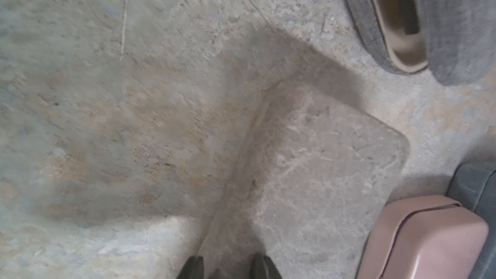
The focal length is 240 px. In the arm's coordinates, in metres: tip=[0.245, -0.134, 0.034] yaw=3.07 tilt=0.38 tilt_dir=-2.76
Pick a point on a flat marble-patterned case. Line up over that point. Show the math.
Flat marble-patterned case: pixel (323, 173)
Spot straight below the gripper: (230, 264)
Offset right in the picture ≈ 0.037 m
Offset up in the picture ≈ 0.034 m
Picture right, in the arm's axes = (cos(yaw), sin(yaw)) = (cos(3.07), sin(3.07)) = (-0.997, 0.072)
Picture up, in the arm's axes = (-sin(yaw), cos(yaw)) = (-0.072, -0.997)
Move = offset right · picture right + offset up · picture up = 0.037 · (-0.997, 0.072) + 0.034 · (-0.072, -0.997) = (-0.039, -0.031) m
Target = tip + move = (0.245, -0.134) + (-0.039, -0.031) = (0.206, -0.165) m
Length of the move = √((-0.039)² + (-0.031)²) = 0.050 m
Lined up before moving (within 0.02 m)? 0.050 ≥ 0.02, so no
